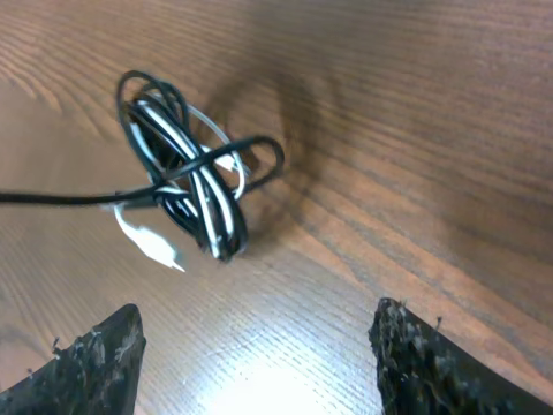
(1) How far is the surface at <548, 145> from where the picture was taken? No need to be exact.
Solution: Around 19 cm.
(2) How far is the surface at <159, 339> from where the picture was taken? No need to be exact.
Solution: Around 26 cm.
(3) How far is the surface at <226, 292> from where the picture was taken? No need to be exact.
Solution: Around 24 cm.
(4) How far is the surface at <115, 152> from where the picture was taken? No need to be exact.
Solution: Around 32 cm.
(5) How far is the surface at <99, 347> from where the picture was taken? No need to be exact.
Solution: Around 7 cm.
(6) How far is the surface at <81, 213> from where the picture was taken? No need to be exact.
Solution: Around 32 cm.
